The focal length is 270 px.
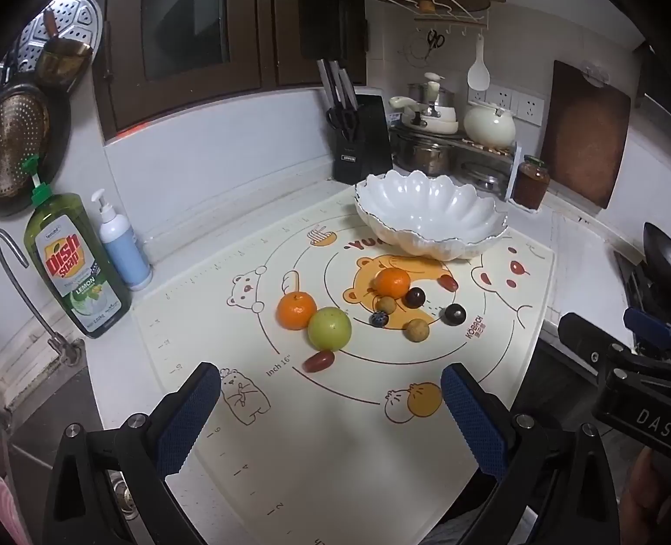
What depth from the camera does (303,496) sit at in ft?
0.57

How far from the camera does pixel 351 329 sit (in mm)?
319

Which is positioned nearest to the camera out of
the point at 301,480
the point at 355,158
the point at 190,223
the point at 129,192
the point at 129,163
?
the point at 301,480

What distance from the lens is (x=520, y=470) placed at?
0.135ft

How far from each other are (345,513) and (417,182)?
0.59 metres

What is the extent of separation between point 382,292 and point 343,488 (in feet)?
0.78

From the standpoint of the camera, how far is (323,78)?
0.49 meters

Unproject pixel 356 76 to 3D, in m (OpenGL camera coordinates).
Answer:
(0.068, 0.629, -0.689)

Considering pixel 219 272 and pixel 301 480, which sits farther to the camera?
pixel 219 272

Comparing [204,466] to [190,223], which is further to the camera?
[190,223]

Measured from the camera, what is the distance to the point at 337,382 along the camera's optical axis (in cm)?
26.6

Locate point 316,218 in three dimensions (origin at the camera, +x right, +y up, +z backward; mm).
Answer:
(-37, 108, -527)

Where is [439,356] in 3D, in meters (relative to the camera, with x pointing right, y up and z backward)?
(0.122, -0.096, -0.285)

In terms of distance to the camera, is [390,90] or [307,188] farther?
[390,90]

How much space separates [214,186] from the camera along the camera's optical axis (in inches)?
19.12

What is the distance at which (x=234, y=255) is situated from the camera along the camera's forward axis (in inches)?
17.37

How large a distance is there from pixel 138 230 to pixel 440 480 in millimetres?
580

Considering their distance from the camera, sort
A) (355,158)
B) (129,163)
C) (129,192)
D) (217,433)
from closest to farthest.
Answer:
(217,433), (129,163), (129,192), (355,158)

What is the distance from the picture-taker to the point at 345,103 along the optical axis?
0.52 meters

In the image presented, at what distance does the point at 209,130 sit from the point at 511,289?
1.980 feet

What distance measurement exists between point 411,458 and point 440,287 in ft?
0.80

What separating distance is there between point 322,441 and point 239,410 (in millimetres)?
92

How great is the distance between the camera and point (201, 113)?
0.39 meters
